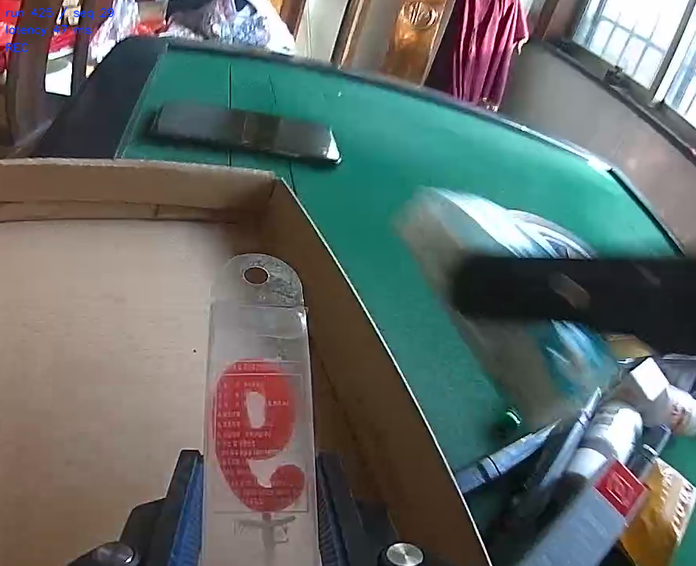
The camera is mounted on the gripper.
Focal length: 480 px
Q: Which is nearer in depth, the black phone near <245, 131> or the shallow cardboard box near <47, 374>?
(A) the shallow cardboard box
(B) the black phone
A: (A)
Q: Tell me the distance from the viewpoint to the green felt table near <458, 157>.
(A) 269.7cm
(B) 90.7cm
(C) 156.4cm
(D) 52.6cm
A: (D)
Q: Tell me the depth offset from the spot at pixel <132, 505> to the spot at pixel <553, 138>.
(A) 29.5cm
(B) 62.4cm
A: (B)
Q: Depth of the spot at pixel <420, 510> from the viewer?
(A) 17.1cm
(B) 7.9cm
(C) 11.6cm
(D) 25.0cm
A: (A)
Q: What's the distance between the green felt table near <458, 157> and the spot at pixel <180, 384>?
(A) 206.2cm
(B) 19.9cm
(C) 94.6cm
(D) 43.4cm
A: (D)
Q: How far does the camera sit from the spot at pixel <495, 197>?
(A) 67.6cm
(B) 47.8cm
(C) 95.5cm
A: (B)
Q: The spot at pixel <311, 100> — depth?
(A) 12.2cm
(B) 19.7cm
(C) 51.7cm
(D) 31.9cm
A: (C)
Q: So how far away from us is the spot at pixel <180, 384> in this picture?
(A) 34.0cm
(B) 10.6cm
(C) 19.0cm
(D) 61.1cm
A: (C)
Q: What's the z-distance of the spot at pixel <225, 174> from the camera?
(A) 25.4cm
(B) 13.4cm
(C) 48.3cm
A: (A)
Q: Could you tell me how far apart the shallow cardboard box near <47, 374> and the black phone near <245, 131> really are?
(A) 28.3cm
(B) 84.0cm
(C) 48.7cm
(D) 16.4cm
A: (A)
